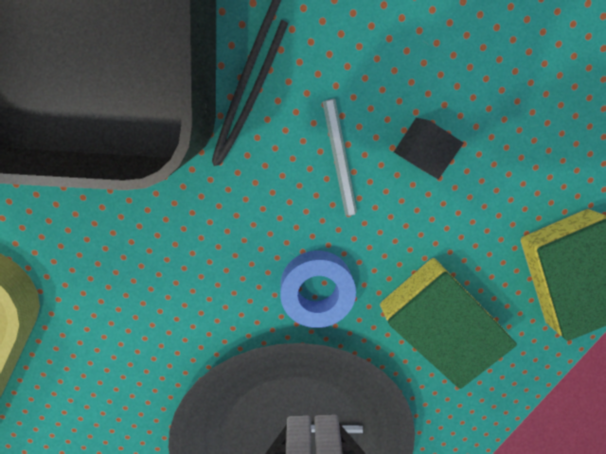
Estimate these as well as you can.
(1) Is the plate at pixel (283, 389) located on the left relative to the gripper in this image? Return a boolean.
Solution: true
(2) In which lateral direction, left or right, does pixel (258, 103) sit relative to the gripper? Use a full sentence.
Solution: Pixel (258, 103) lies to the gripper's left.
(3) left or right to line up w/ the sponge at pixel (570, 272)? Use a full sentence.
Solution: In this image, the sponge at pixel (570, 272) sits on the gripper's right.
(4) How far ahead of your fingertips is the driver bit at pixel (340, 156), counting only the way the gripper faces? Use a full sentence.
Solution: Moving straight along its axis, the tool tip reaches the level of the driver bit at pixel (340, 156) after 19.4 cm.
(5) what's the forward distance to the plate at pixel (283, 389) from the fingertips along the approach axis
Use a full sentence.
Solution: Along the gripper's pointing direction, the plate at pixel (283, 389) lies ahead of the fingertips by 19.7 cm.
